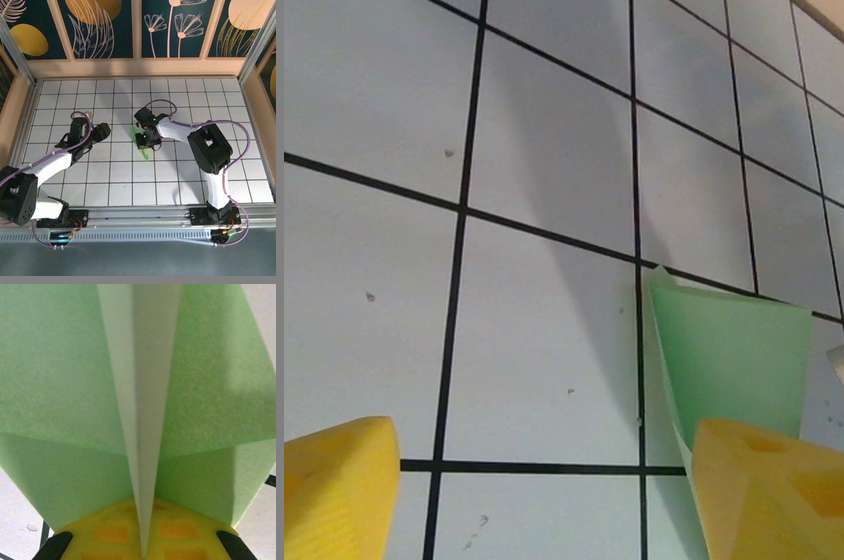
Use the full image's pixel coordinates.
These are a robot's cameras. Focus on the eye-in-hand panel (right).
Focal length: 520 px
the grid tiles near [539, 131] offset from fingertips along pointing direction	19cm
